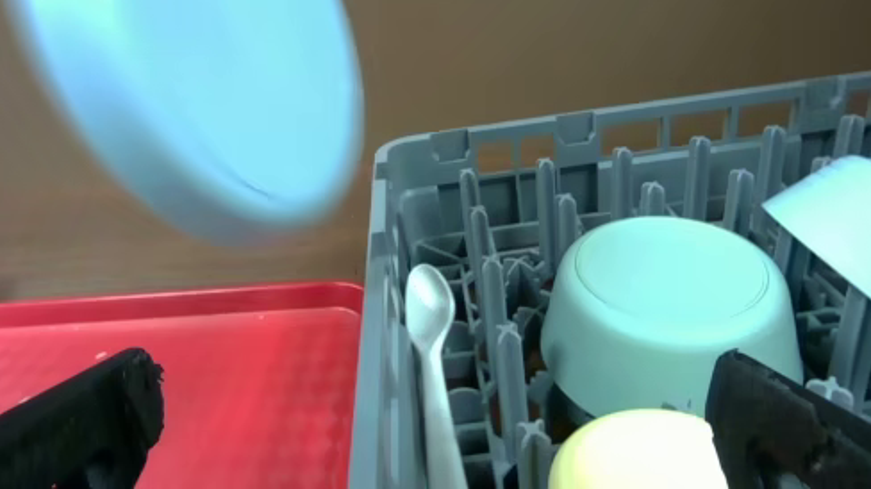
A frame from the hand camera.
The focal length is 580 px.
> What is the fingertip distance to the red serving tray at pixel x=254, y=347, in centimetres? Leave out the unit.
33.5
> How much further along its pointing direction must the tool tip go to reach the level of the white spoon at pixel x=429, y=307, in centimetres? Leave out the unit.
19.0
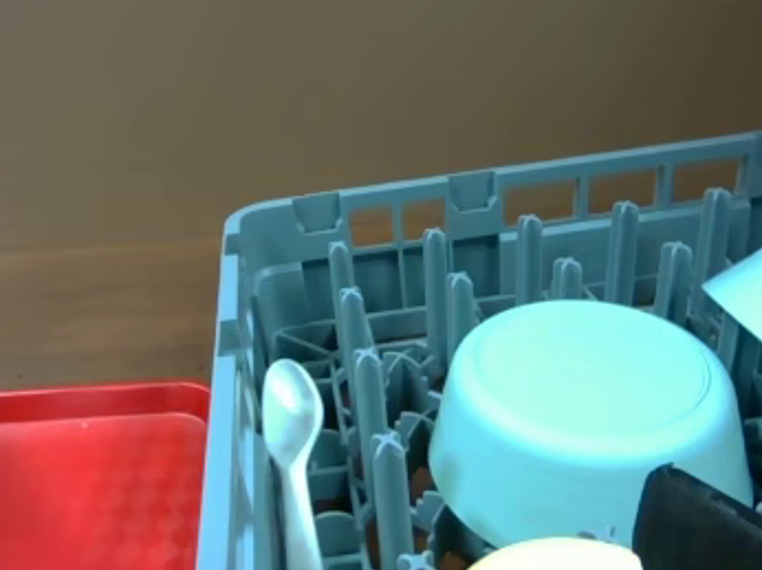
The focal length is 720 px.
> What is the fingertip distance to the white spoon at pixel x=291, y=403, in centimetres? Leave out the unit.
23.5
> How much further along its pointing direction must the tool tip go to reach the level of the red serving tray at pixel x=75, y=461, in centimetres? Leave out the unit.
23.4
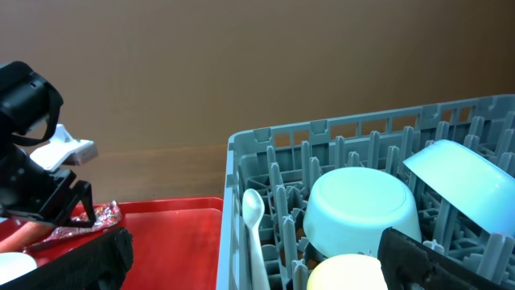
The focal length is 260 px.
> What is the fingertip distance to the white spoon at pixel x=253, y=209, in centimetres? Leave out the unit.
23.2
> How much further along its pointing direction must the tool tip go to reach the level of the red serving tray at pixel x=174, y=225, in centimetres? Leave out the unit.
23.4
